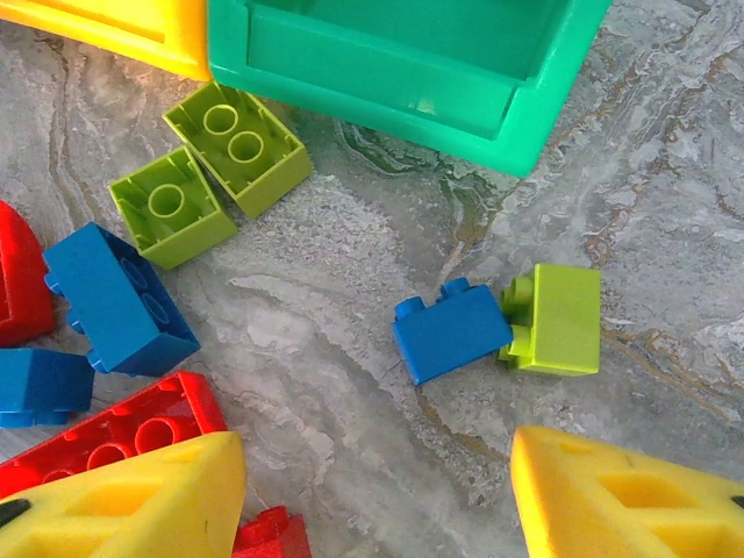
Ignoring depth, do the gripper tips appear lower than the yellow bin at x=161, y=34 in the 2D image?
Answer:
Yes.
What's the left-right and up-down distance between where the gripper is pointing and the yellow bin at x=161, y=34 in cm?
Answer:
Left 7.8 cm; up 8.3 cm.
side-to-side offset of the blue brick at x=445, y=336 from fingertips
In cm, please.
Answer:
Right 2.0 cm.
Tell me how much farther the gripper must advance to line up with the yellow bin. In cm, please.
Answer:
11.6 cm.
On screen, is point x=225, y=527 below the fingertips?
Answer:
Yes.
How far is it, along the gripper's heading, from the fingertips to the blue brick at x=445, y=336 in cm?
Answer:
4.5 cm.
